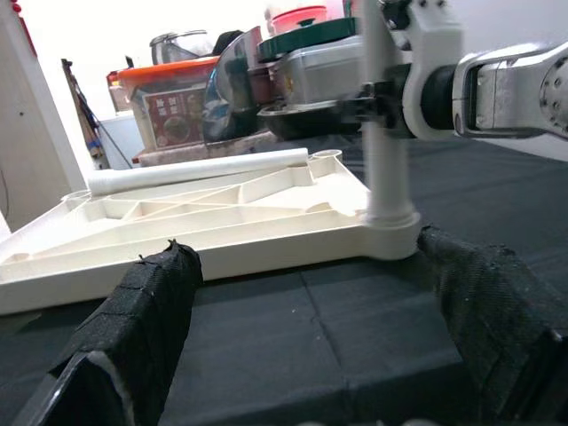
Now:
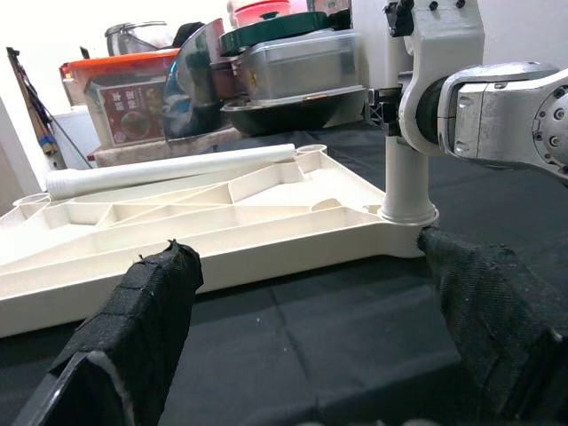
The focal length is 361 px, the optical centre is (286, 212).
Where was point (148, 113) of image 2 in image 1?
[189, 118]
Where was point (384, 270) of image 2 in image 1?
[415, 268]
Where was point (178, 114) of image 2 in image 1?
[217, 118]
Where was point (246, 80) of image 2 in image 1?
[282, 85]
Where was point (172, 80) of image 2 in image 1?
[212, 86]
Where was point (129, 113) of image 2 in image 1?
[171, 118]
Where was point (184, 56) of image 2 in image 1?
[223, 63]
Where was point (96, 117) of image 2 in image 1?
[140, 122]
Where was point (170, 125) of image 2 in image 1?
[209, 129]
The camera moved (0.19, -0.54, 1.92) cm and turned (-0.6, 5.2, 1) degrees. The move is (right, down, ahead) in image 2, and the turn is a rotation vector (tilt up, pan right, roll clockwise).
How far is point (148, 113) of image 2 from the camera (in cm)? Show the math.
Match in image 1: (189, 118)
Lens distortion: small
With the camera's turn undone = (189, 118) rotated by (0.6, -5.2, -1) degrees = (151, 113)
Parallax in x = 151 - 148 = 3 px, too small to triangulate
Depth by eye ≈ 116.4 cm
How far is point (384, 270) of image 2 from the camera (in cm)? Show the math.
Match in image 1: (415, 268)
Lens distortion: small
With the camera's turn undone = (415, 268) rotated by (0.6, -5.2, -1) degrees = (380, 261)
Parallax in y = 261 - 270 = -9 px, too small to triangulate
Depth by eye ≈ 31.6 cm
